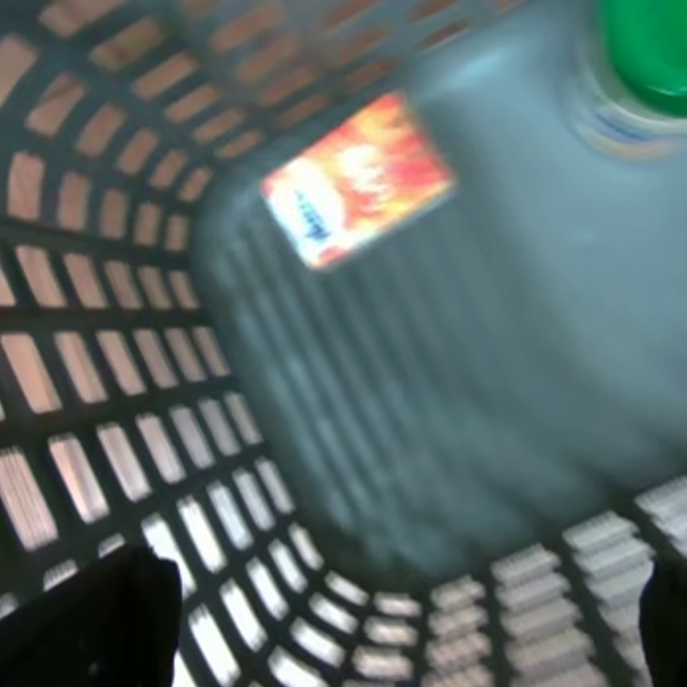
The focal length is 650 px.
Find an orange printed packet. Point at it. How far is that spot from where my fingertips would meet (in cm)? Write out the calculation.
Where the fingertips would meet: pixel (400, 585), depth ≈ 9.5 cm
Orange printed packet: pixel (371, 175), depth ≈ 29.1 cm
Ahead = object depth − fingertip depth = 29.1 − 9.5 = 19.6 cm
Right of the fingertips ≈ -1.5 cm
Down from the fingertips ≈ -11.7 cm
Total distance = √(ahead² + right² + down²) = √(19.6² + (-1.5)² + (-11.7)²) = 22.9 cm
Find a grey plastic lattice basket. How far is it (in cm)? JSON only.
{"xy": [28, 147], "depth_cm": 21.2}
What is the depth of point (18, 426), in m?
0.18
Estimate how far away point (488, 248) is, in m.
0.31
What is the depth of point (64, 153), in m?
0.23
